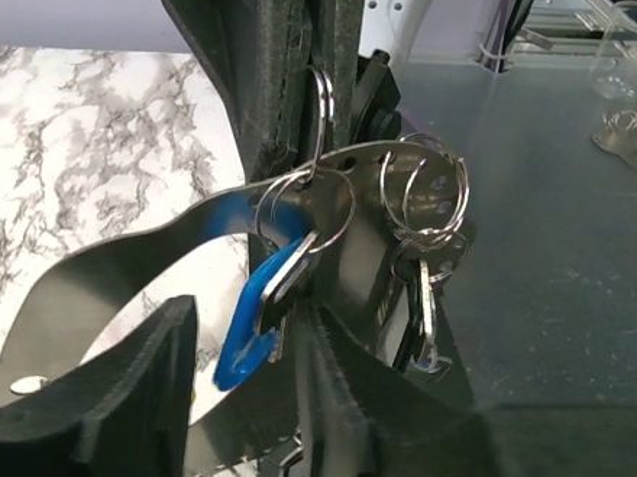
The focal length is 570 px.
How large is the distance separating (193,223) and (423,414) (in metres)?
0.067

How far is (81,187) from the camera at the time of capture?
49.9 cm

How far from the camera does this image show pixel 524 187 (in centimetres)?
58.6

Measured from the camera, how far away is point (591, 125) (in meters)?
0.683

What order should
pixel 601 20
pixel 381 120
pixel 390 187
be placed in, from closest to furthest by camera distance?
1. pixel 390 187
2. pixel 381 120
3. pixel 601 20

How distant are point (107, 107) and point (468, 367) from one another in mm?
439

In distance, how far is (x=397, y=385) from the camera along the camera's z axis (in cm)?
8.8

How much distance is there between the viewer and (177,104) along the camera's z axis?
607 mm

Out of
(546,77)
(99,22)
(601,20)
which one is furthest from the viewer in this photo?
(601,20)

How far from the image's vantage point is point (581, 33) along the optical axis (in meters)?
0.859

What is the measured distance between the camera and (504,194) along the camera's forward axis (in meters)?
0.572

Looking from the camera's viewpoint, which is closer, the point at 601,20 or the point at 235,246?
the point at 235,246

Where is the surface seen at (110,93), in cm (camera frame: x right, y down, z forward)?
(-22.8, -16.0, 60.6)

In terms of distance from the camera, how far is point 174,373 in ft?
0.360

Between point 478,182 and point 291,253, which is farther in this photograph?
point 478,182

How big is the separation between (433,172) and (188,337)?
66 millimetres

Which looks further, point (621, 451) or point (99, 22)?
point (99, 22)

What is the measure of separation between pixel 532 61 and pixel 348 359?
77.7 cm

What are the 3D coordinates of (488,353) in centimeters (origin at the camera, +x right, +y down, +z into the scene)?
(12.7, 8.6, 43.6)

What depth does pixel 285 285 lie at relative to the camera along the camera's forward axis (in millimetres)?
124

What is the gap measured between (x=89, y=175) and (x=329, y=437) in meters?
0.489

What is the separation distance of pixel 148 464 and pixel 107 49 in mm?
695

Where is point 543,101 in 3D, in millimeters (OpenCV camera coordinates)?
(271, -165, 709)
